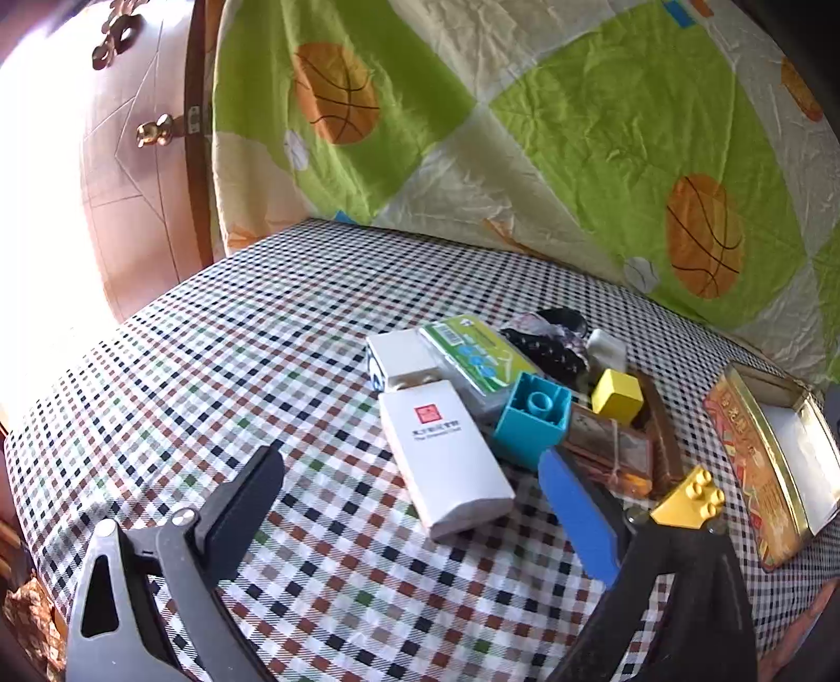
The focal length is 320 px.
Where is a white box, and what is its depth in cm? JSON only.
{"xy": [459, 489], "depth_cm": 12.8}
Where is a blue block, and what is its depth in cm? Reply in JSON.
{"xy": [532, 425], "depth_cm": 14.4}
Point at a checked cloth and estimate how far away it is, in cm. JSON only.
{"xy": [249, 356], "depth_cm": 21.8}
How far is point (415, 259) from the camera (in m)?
0.369
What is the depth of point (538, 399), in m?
0.158
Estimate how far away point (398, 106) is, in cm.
30.9
